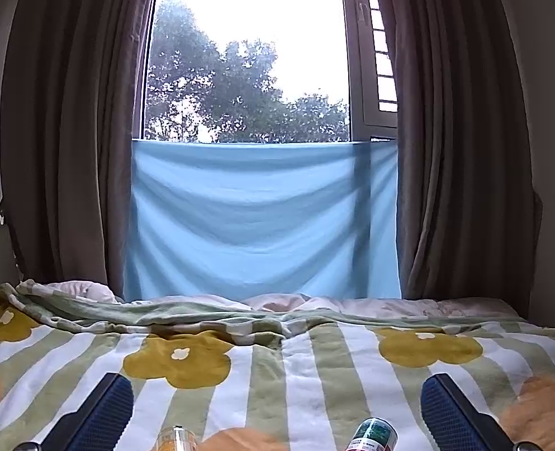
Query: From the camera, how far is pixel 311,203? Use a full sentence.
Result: The estimated depth of pixel 311,203 from the camera is 1332 mm.
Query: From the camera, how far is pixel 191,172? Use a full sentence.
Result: The estimated depth of pixel 191,172 from the camera is 1309 mm.
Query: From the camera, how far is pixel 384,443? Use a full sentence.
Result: The estimated depth of pixel 384,443 from the camera is 363 mm.
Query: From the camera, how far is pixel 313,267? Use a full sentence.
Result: The estimated depth of pixel 313,267 from the camera is 1336 mm.
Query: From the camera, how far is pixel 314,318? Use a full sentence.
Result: The estimated depth of pixel 314,318 from the camera is 848 mm.
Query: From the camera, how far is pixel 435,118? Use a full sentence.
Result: The estimated depth of pixel 435,118 from the camera is 1100 mm.
